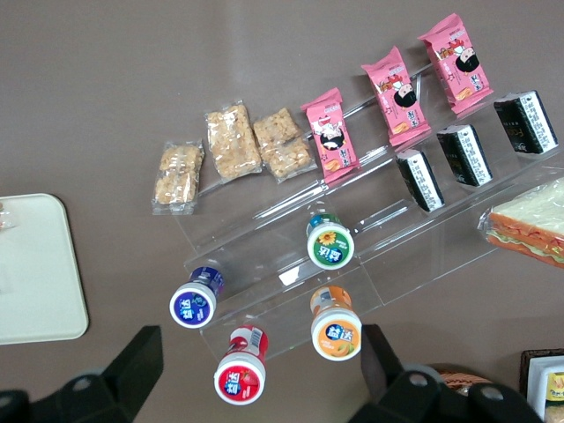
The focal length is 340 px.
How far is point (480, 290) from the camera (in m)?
0.580
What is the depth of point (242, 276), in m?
0.587
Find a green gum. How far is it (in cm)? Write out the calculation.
Location: (330, 243)
Endpoints: (307, 242), (353, 242)
Size in the image = 353 - 307 = 46 px
Real size ≈ 5.6 cm
Depth = focal length × real size / size in the image = 340 × 5.6 / 46 = 41.4 cm
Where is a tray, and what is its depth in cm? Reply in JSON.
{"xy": [35, 273], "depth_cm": 59.6}
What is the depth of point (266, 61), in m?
0.525
